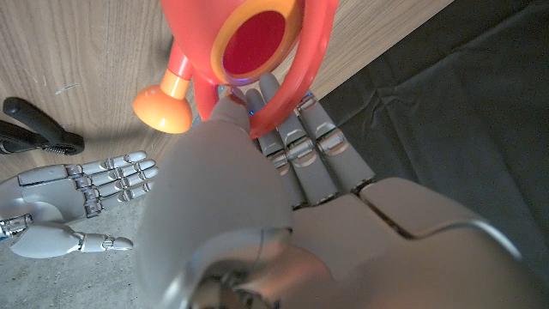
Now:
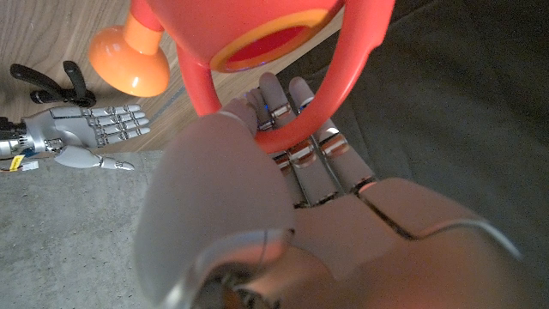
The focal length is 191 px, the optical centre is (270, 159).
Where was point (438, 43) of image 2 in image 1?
out of view
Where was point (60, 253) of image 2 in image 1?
out of view
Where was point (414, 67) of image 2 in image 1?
out of view
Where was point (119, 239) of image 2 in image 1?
[136, 295]
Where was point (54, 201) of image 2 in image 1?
hidden
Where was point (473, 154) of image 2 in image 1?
out of view
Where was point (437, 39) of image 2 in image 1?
out of view
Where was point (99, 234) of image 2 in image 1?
[115, 288]
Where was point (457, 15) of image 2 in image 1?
out of view
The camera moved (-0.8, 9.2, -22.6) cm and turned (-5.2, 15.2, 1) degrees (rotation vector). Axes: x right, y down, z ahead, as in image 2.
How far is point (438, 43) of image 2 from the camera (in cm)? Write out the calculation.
Match in image 1: out of view, so can't triangulate
Depth by eye ≈ 46.7 cm
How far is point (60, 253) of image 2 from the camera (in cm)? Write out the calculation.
Match in image 1: out of view, so can't triangulate
Depth by eye ≈ 66.3 cm
